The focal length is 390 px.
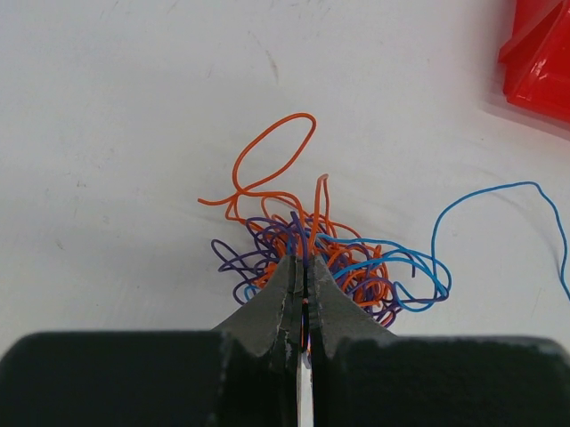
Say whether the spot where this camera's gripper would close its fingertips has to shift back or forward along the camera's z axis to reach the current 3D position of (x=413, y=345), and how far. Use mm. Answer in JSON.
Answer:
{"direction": "back", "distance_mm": 116}

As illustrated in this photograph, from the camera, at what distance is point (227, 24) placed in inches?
11.57

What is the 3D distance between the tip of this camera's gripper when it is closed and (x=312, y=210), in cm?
11.9

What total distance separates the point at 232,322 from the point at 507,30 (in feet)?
1.19

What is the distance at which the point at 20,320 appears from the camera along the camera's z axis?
0.763ft

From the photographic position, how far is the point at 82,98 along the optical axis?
0.27 meters

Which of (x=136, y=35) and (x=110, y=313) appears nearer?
(x=110, y=313)

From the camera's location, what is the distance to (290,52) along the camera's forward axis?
294mm

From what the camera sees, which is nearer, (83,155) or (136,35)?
(83,155)

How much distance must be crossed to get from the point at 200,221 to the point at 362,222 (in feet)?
0.36

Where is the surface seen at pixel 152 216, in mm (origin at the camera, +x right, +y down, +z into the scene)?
(-84, 2, 254)

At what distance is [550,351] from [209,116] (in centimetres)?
26.6

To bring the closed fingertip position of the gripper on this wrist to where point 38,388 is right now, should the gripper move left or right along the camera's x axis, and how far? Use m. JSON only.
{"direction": "left", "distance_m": 0.029}

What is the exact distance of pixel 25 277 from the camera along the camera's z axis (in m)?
0.24

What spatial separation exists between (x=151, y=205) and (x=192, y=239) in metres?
0.03

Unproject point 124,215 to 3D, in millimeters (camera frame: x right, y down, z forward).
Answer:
(-102, 1, 252)

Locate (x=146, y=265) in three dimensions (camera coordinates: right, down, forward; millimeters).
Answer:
(-86, 32, 246)

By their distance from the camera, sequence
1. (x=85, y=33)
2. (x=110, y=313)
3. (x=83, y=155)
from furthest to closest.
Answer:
1. (x=85, y=33)
2. (x=83, y=155)
3. (x=110, y=313)

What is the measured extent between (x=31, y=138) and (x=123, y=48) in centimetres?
8.7

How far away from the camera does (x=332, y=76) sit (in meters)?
0.29

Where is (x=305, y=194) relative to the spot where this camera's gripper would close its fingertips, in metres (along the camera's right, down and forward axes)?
(0.006, -0.033, 0.118)

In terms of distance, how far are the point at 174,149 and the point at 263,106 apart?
0.227ft

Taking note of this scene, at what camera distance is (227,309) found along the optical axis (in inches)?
9.63

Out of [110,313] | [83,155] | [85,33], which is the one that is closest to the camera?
[110,313]

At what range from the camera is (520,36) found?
283mm

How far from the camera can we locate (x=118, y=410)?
0.102 ft

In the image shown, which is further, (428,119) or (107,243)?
(428,119)
